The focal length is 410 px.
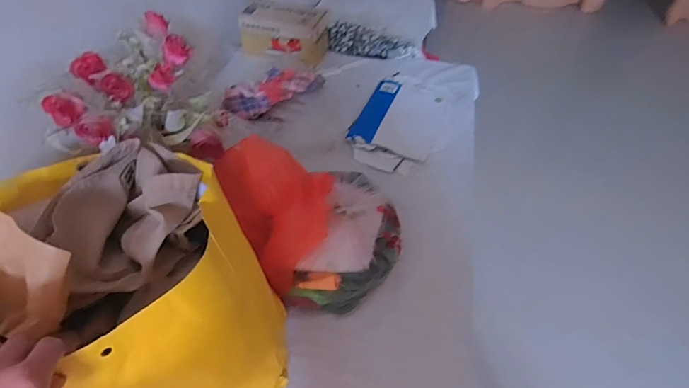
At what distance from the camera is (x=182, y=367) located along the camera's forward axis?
1.423 ft

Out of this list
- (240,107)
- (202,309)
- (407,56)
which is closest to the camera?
(202,309)

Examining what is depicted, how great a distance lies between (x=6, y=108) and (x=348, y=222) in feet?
2.064

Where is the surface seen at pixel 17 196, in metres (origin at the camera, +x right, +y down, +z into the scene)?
(-0.442, 0.003, 0.550)

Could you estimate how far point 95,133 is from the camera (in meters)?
0.625

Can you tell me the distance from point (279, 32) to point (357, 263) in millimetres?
759

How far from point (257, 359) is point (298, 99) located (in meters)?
0.739

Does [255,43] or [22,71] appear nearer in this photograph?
[22,71]

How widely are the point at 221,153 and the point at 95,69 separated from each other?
0.753 ft

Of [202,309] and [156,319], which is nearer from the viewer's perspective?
[156,319]

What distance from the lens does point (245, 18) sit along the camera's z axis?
1.146 m

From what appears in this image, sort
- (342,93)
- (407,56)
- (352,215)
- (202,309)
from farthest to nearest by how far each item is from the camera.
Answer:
(407,56) > (342,93) > (352,215) > (202,309)

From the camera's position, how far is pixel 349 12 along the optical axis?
4.749 ft

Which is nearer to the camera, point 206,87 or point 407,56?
point 206,87

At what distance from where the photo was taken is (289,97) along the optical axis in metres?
1.074

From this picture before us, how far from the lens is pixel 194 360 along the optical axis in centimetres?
44.1

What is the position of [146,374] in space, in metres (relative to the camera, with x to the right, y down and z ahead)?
(-0.196, 0.179, 0.404)

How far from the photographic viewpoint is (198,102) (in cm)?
75.4

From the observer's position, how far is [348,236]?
0.661m

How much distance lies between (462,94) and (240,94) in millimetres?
576

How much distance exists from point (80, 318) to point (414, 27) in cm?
134.7

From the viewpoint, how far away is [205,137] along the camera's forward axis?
2.186 ft

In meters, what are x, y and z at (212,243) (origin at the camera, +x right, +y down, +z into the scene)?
(-0.140, 0.053, 0.432)
